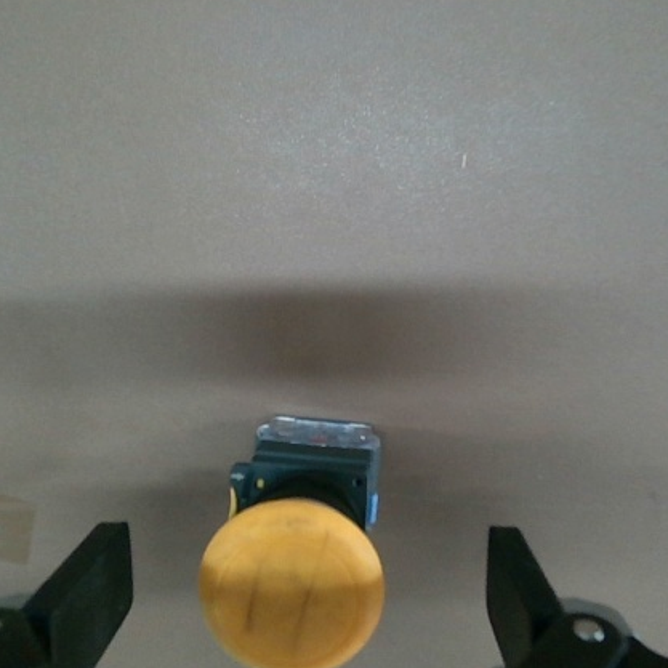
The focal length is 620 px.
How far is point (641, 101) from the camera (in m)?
0.187
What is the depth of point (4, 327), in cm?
19.8
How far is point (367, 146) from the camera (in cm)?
18.9
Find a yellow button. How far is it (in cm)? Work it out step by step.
Position in the image: (290, 572)
Endpoints: (200, 599), (382, 576)
Size in pixels = sqrt((382 - 200)^2 + (599 - 576)^2) = 183 px
Actual size: about 3.8 cm
Depth = focal length * actual size / size in pixels = 620 * 3.8 / 183 = 12.9 cm
